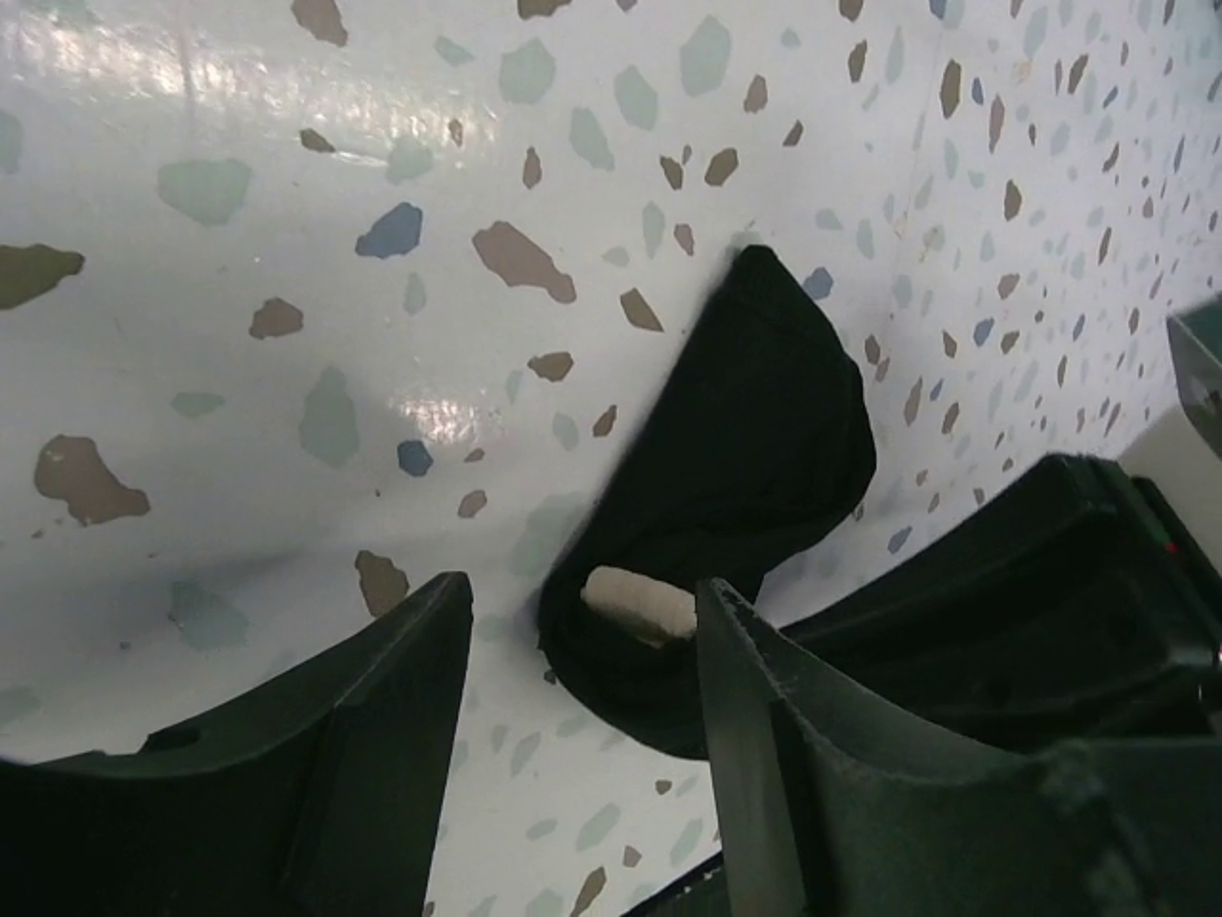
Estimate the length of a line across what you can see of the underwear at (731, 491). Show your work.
Physical size ~ 14.3 cm
Edge pixels: (600, 717), (829, 322)
Apparent size = sqrt((829 - 600)**2 + (717 - 322)**2) = 457 px
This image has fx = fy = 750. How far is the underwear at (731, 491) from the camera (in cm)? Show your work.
Distance from the camera = focal length * physical size / apparent size = 750 * 14.3 / 457 = 23.5 cm
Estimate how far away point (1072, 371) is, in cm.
43.0
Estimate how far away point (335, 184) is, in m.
0.142
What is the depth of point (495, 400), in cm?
18.0
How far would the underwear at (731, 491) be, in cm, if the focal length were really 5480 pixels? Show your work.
Distance from the camera = focal length * physical size / apparent size = 5480 * 14.3 / 457 = 171.5 cm
